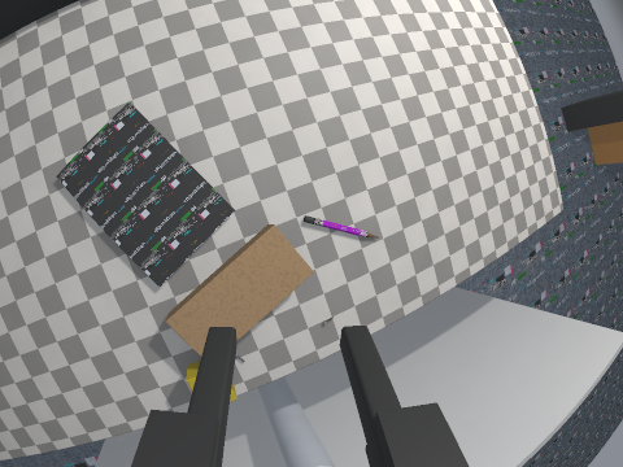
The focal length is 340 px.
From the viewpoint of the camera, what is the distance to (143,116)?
42.5 centimetres

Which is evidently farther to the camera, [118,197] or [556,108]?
[556,108]

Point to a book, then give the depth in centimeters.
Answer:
[144,193], 43.2 centimeters

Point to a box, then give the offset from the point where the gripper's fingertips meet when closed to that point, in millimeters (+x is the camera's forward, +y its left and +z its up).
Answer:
[242,289], offset (284, 83, -24)

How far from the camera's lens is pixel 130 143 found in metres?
0.421

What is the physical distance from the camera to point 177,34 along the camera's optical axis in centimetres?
44.2

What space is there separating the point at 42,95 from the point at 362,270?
0.597 meters

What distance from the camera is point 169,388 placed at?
0.463 m

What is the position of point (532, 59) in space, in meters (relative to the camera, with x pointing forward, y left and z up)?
(1.819, -1.585, 1.192)

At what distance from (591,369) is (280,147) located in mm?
880

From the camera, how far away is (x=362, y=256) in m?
0.552

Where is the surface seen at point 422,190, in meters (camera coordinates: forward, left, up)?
(0.585, -0.200, 0.077)

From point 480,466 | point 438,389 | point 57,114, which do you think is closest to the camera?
point 57,114

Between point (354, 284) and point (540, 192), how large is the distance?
548mm

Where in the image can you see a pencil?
[338,227]

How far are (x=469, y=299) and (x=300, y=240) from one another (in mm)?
978

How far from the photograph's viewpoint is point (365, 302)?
558 millimetres

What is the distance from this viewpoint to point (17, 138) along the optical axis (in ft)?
1.212

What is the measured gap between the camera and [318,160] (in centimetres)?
52.2

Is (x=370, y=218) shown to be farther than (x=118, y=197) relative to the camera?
Yes
